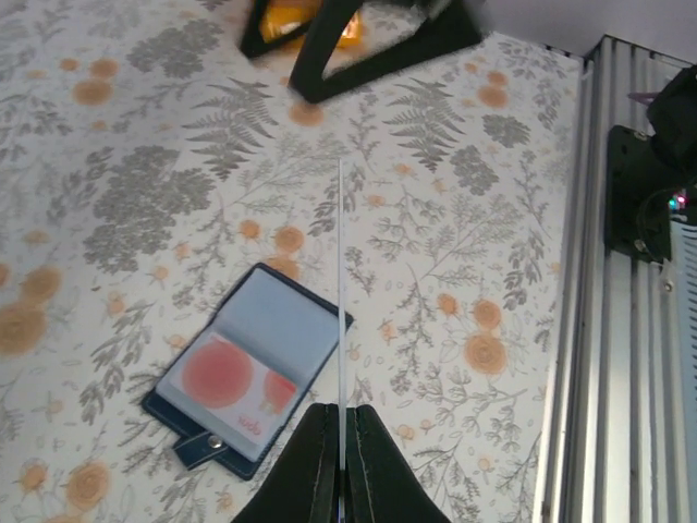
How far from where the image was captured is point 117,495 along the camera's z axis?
0.328 metres

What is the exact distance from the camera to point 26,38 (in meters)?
0.536

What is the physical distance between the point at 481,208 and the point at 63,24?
1.790ft

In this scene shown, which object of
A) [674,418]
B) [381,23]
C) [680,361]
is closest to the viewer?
[674,418]

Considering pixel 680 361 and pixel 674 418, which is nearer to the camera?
pixel 674 418

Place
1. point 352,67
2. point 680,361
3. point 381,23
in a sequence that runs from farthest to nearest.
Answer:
1. point 381,23
2. point 680,361
3. point 352,67

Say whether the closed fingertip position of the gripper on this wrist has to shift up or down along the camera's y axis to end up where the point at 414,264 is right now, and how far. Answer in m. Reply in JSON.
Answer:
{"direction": "up", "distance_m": 0.032}

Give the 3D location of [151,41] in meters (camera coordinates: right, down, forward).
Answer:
(-0.242, -0.270, 0.567)

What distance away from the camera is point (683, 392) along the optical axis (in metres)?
0.443

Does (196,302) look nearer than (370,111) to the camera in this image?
Yes

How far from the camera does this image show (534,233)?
514 mm

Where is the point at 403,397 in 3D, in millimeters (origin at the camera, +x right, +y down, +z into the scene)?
(46, 115, 400)

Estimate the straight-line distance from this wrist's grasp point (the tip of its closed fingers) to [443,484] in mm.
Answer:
318

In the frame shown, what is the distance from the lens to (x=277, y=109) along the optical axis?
544 millimetres

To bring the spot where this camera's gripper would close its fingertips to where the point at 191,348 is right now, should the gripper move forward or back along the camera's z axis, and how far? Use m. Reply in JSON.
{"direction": "forward", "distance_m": 0.284}

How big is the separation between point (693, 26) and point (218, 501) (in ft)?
2.834

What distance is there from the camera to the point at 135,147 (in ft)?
1.584

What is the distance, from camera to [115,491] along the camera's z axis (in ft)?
1.080

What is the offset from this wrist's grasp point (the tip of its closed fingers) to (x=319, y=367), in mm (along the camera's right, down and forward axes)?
(-23, 54, 295)

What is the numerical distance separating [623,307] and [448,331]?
0.632 feet

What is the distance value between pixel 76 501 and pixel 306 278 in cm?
24.6

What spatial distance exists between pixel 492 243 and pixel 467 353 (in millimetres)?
130

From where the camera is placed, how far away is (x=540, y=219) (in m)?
0.527

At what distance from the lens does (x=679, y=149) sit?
46.1cm

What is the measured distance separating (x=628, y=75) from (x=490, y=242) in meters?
0.409

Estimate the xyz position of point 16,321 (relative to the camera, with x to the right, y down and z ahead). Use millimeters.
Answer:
(-272, 50, 375)

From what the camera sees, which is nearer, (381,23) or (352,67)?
(352,67)
